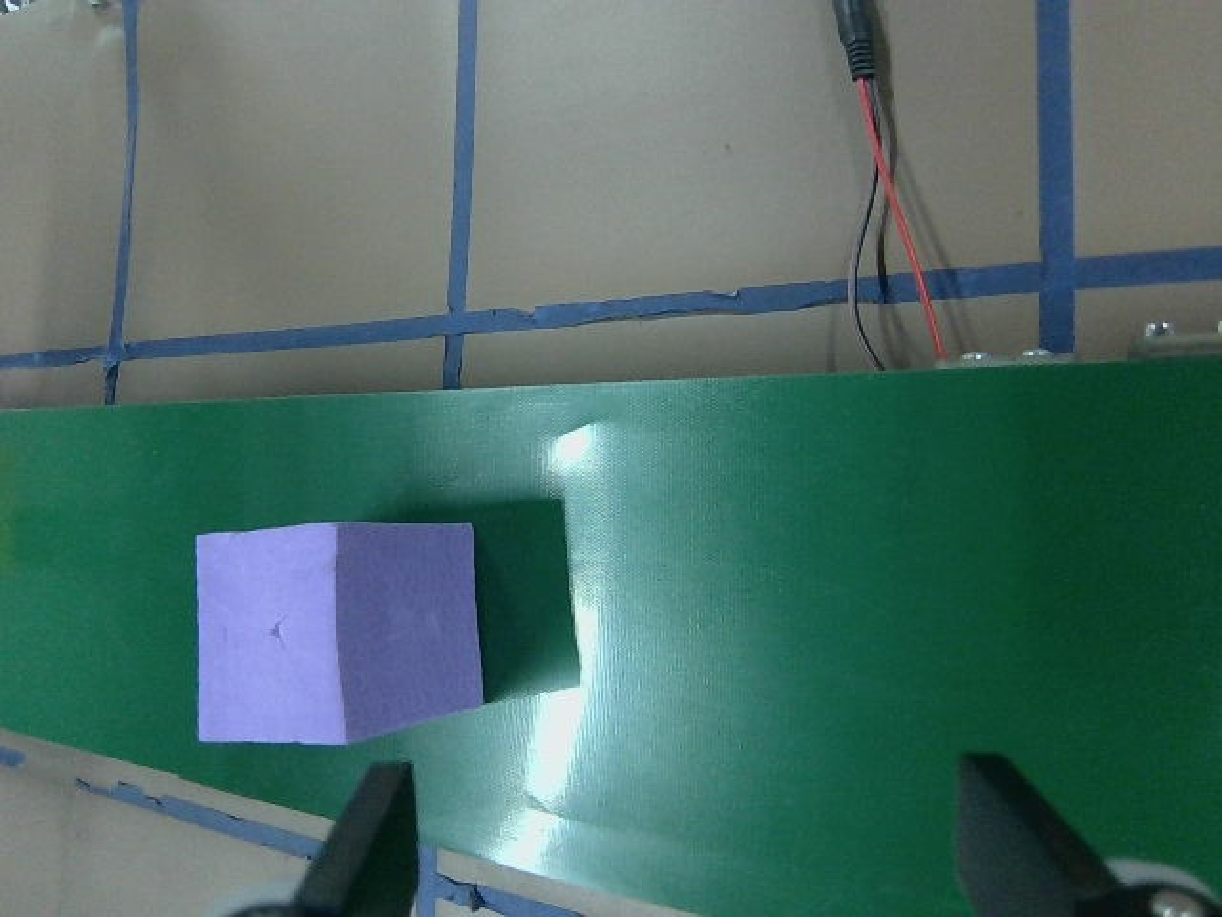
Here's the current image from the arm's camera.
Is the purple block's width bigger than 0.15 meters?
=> No.
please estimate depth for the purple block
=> 0.247 meters.
